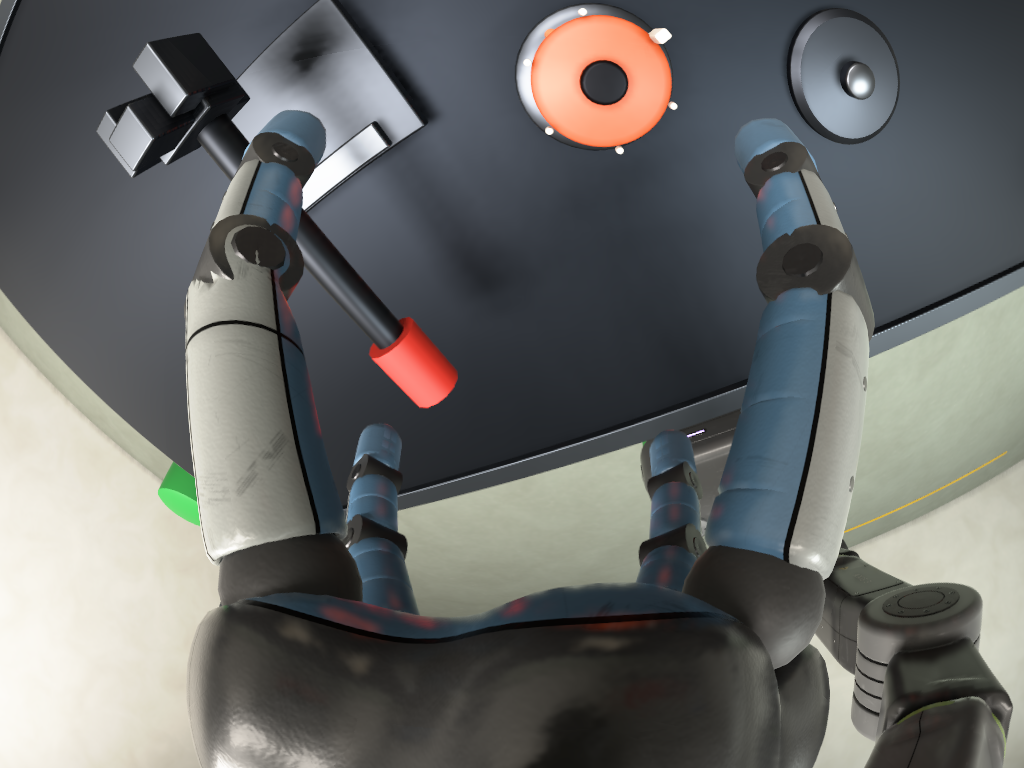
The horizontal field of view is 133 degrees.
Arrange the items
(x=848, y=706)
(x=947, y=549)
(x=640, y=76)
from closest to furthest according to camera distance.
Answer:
1. (x=640, y=76)
2. (x=848, y=706)
3. (x=947, y=549)

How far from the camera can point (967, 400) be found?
1577 mm

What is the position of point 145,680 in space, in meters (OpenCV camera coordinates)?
(-2.442, 1.976, 1.739)

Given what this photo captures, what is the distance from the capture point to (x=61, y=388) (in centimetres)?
187.6

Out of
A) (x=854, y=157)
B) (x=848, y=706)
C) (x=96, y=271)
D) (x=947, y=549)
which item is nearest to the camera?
(x=854, y=157)

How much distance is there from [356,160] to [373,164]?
0.114 ft

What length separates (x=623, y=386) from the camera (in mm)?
506

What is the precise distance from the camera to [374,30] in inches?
10.01

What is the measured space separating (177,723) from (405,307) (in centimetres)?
351.1

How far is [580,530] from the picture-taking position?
244.6 centimetres

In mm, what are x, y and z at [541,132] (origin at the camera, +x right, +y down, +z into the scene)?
(24, -202, 315)

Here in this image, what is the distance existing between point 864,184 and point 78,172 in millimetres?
862

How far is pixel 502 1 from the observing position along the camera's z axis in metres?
0.240

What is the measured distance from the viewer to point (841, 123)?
260 mm

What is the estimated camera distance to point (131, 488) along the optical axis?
225.5cm

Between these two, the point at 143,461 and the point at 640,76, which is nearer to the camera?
the point at 640,76

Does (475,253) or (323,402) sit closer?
(475,253)

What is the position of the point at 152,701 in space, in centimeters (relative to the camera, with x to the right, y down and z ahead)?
(-240.3, 212.3, 169.9)

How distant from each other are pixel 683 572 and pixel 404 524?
2.614 meters

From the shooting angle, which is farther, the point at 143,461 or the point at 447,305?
the point at 143,461

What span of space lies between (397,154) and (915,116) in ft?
1.625

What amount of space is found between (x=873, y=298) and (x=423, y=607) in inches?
164.60

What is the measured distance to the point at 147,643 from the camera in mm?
1894
